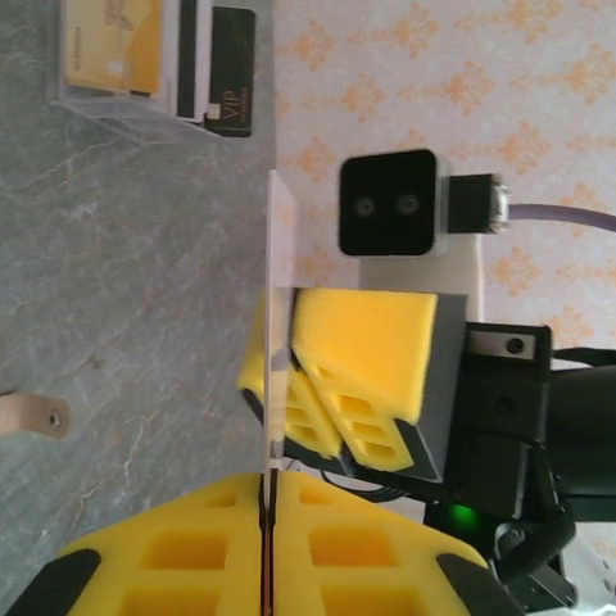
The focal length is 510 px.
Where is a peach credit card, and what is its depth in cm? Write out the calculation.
Location: (113, 35)
Edges: (66, 47), (159, 47)
Size in the image = 159 - 66 = 93 px
Real size: about 5.5 cm
Distance = focal length * real size / size in the image = 510 * 5.5 / 93 = 30.2 cm
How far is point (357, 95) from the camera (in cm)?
63.2
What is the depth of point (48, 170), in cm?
29.6
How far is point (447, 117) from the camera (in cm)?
59.8
